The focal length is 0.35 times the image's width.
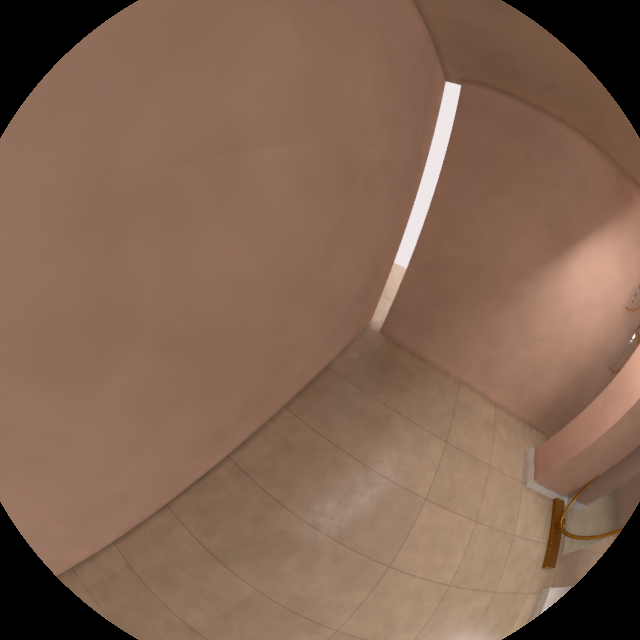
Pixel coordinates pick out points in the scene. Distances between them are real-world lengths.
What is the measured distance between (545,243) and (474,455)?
203.6cm

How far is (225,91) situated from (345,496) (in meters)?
1.97

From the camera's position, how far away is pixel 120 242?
0.31m

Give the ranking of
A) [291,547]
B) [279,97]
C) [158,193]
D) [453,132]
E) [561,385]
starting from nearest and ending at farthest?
1. [158,193]
2. [279,97]
3. [291,547]
4. [453,132]
5. [561,385]

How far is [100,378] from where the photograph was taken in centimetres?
36.3

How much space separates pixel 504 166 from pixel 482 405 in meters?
2.47

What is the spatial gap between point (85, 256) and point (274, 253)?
59.3 centimetres

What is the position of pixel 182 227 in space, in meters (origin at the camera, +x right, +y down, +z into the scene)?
(-0.323, -0.217, 0.420)

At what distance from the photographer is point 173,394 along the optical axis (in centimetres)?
63.3

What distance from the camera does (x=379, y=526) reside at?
0.99 metres

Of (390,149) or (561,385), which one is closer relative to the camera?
(390,149)

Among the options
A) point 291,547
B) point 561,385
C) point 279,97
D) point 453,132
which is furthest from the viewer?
point 561,385

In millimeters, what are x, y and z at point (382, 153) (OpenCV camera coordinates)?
(340, -905, 936)

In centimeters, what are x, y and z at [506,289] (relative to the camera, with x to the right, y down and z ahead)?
(174.0, -28.5, 154.3)

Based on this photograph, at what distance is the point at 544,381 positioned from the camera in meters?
1.49

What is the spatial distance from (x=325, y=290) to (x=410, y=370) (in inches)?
60.82

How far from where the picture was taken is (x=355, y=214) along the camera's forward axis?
1.07 metres

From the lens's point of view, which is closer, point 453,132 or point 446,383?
point 453,132

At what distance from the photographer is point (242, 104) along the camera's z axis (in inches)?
12.84

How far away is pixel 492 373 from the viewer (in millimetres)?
1908

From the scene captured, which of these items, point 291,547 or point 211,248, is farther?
point 291,547

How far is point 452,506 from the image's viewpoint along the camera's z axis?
1.08m

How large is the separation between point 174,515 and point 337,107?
2237 mm
